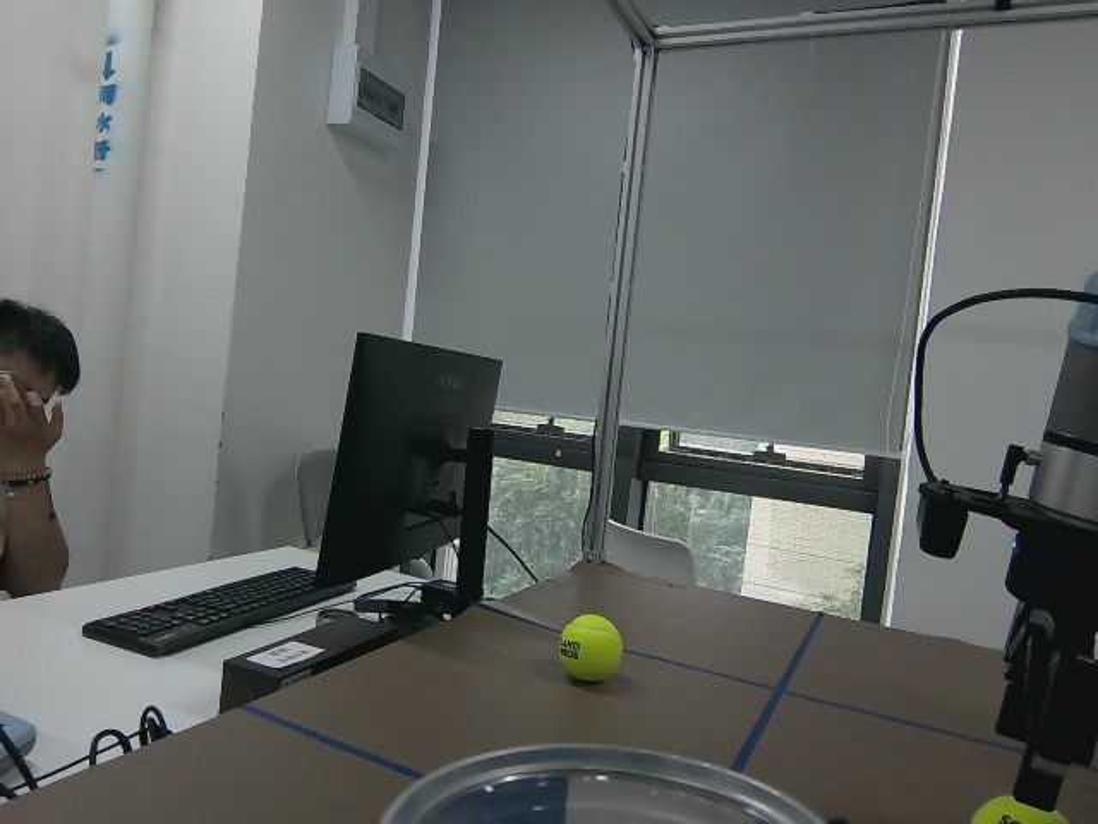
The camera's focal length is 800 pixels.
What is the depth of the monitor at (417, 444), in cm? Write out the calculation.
True span ≈ 31.1 cm
Edge pixels: (401, 563), (431, 347)
Apparent span = √((431 − 401)² + (563 − 347)²) = 218 px
Distance = focal length × true span ÷ apparent span = 800 × 31.1 ÷ 218 = 114.1 cm
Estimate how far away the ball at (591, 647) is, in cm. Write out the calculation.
True span ≈ 6.7 cm
Edge pixels: (591, 615), (591, 680)
Apparent span = 680 − 615 = 65 px
Distance = focal length × true span ÷ apparent span = 800 × 6.7 ÷ 65 = 82.5 cm
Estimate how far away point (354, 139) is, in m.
2.596
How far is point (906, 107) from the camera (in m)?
2.304
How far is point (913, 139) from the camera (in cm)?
229.8
